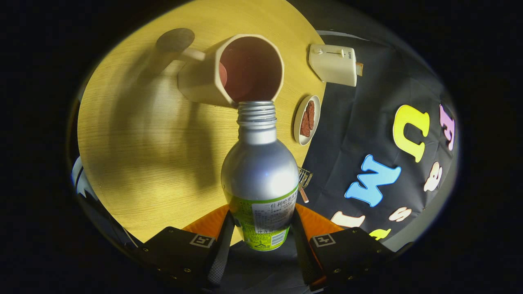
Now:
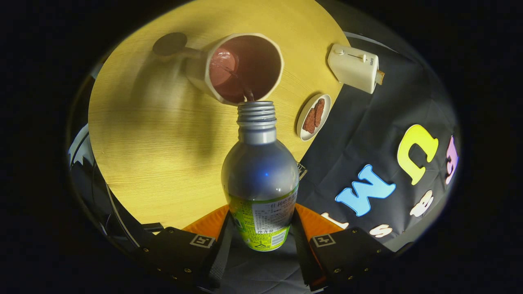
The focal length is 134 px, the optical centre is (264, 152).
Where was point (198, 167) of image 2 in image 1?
[203, 191]
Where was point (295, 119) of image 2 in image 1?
[291, 125]
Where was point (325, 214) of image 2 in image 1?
[339, 212]
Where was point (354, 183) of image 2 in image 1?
[359, 176]
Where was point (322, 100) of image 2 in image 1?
[311, 102]
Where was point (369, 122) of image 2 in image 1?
[358, 115]
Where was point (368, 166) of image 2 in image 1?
[369, 156]
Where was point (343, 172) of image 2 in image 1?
[345, 168]
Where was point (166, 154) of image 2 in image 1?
[170, 181]
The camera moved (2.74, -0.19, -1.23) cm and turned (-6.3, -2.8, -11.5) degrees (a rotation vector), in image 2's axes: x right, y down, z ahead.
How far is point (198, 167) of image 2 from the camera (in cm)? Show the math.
In image 1: (203, 191)
Lens distortion: too large to triangulate
Depth by eye ≈ 25.8 cm
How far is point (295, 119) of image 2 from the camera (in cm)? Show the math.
In image 1: (291, 125)
Lens distortion: too large to triangulate
Depth by eye ≈ 39.3 cm
